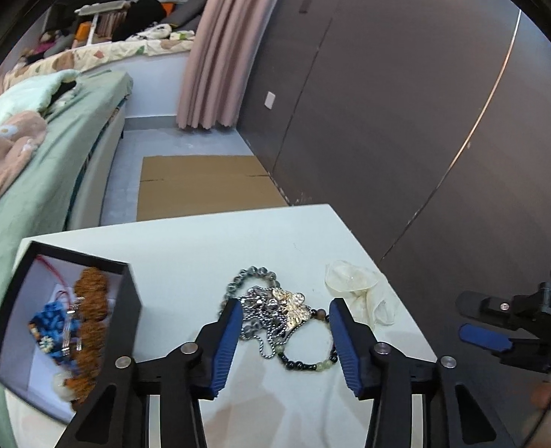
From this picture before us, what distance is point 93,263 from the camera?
0.402 feet

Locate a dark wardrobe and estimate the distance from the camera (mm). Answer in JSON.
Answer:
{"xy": [396, 113], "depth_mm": 553}

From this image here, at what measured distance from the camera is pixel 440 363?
0.054 meters

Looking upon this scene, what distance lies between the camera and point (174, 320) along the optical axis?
0.165 m

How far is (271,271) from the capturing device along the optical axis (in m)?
0.230

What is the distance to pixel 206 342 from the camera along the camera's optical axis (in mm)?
76

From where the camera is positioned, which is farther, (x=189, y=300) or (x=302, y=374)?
(x=189, y=300)

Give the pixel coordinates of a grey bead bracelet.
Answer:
(254, 275)

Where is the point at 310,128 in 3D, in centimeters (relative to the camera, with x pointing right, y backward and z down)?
(14.2, -89.7, -39.6)

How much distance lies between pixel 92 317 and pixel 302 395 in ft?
0.524

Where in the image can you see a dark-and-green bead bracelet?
[309,362]

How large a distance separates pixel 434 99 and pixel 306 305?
0.606 metres

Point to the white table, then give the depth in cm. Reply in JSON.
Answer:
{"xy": [192, 253], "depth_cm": 21.9}

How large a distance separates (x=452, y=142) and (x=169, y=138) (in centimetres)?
145.3

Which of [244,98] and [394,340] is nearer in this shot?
[394,340]

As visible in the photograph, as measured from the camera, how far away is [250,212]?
0.287 m

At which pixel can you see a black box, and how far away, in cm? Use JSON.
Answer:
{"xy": [126, 302], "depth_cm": 12.4}

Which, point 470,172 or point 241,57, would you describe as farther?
point 241,57

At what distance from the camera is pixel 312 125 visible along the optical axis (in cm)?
88.6

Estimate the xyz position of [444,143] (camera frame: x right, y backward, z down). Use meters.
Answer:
(0.415, -0.438, -0.212)

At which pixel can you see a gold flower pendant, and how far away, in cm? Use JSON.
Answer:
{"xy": [292, 306], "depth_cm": 19.9}

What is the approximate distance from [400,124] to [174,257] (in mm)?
644

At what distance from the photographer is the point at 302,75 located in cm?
90.3
